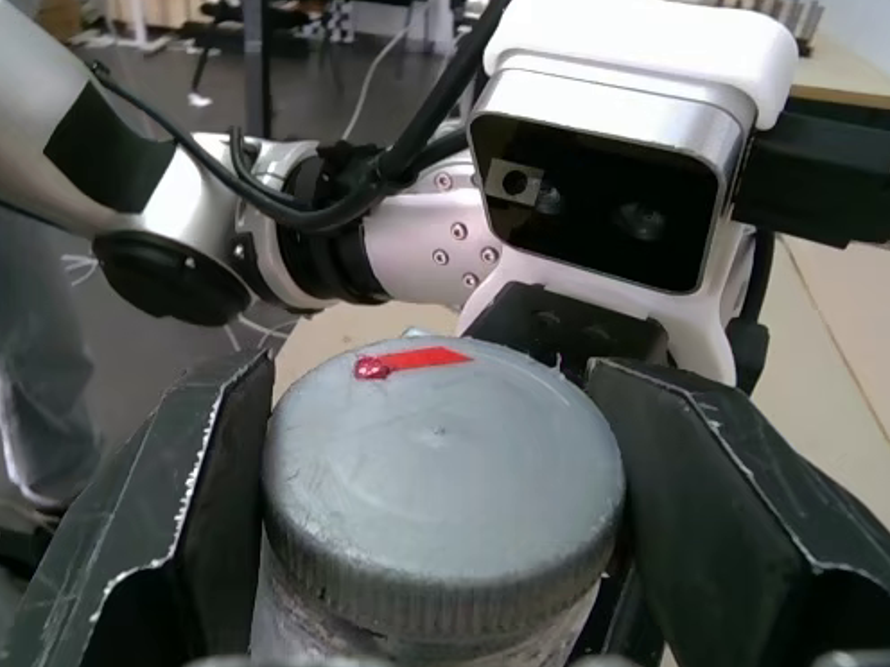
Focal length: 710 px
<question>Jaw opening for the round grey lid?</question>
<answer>1.6 inches</answer>
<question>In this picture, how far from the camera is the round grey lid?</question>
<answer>3.1 inches</answer>
